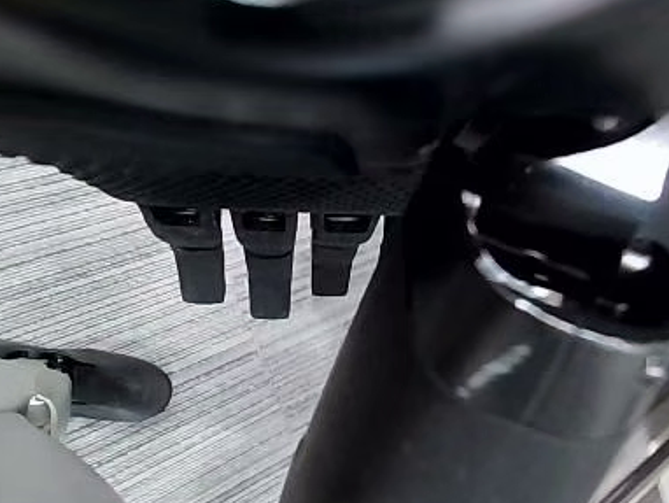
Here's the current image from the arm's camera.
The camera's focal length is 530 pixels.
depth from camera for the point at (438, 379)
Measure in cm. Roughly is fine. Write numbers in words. Seven centimetres.
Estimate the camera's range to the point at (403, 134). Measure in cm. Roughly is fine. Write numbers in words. Six centimetres.
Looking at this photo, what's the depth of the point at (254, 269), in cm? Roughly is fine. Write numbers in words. Eighteen centimetres.
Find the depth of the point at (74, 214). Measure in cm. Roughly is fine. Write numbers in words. Sixty centimetres.
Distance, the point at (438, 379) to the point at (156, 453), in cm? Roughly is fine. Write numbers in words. Sixty-two centimetres.
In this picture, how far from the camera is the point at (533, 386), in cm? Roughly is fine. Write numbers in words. Six centimetres.
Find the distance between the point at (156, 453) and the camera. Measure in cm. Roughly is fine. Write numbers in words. Sixty centimetres.
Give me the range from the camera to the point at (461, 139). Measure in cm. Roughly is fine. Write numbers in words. Seven centimetres.
